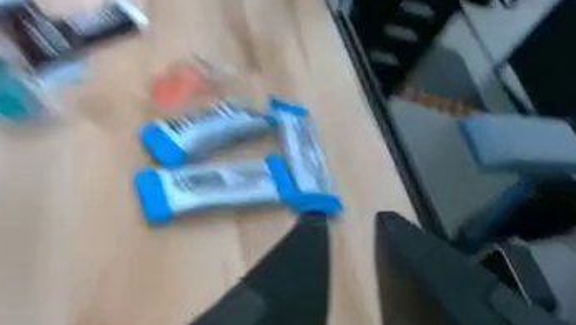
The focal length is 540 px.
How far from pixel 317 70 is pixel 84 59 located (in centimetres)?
18.8

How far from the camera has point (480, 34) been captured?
280.5cm

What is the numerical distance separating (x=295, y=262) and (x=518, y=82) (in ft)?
8.797

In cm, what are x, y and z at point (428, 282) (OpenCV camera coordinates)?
(1.9, 1.6, 7.4)

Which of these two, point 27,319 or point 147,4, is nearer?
point 27,319

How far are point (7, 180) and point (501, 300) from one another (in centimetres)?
26.7

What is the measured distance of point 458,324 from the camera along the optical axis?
0.064 m

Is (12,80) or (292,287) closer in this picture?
(292,287)

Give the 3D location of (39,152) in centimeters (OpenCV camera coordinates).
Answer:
(-13.4, -0.6, 29.3)

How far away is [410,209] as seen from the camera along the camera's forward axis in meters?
0.390

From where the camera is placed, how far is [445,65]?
2.454 meters

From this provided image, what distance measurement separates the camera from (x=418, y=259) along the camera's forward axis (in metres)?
0.082

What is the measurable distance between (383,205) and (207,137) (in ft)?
0.441

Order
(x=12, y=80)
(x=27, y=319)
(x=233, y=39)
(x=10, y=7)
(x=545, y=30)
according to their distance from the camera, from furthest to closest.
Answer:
(x=545, y=30)
(x=233, y=39)
(x=10, y=7)
(x=12, y=80)
(x=27, y=319)

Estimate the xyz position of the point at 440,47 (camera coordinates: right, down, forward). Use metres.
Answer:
(0.733, -0.554, 2.554)

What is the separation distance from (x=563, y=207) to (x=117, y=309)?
582 mm

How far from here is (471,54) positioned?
8.717 feet

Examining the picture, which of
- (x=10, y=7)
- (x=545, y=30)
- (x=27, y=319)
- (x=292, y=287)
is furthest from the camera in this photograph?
(x=545, y=30)

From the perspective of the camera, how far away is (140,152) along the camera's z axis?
32.1 centimetres

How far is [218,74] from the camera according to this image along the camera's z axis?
38.6 centimetres

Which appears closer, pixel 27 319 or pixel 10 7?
pixel 27 319

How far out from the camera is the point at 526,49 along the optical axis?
248.2 centimetres

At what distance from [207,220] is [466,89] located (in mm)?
2292
